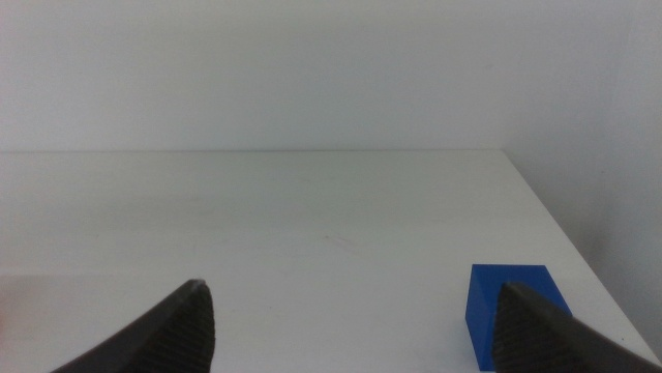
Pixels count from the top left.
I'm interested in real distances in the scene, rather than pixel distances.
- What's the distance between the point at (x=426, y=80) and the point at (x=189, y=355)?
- 55.1 cm
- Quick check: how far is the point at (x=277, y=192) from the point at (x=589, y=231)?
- 45.8 cm
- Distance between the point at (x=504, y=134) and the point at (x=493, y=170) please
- 7.3 cm
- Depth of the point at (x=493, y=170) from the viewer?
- 58.8 cm
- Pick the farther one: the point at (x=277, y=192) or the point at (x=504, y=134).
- the point at (x=504, y=134)
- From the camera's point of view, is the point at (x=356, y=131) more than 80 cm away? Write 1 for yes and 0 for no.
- 0
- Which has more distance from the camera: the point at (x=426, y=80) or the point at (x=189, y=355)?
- the point at (x=426, y=80)
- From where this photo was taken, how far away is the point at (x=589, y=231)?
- 67.7 cm
